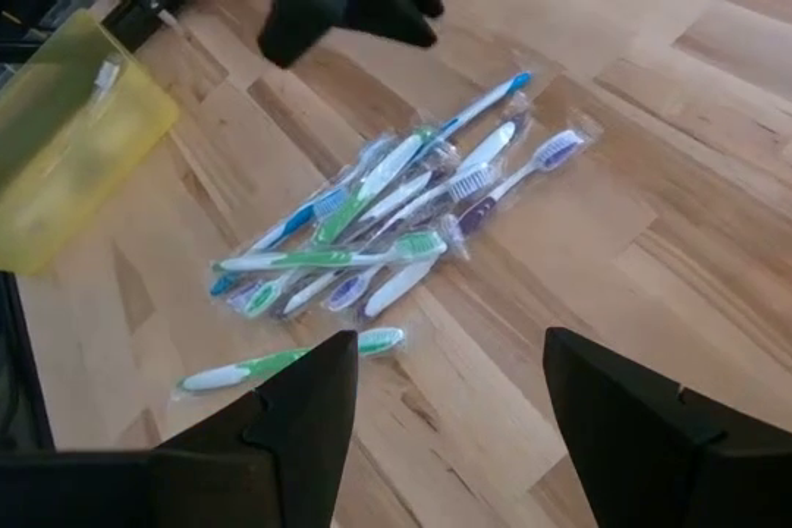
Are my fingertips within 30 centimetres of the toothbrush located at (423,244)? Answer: Yes
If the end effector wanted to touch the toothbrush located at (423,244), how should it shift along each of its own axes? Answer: 0.5 centimetres to the left, then 4.1 centimetres down, then 19.9 centimetres forward
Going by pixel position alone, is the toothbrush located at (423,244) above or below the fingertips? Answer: Above
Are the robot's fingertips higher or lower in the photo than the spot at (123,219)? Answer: Lower
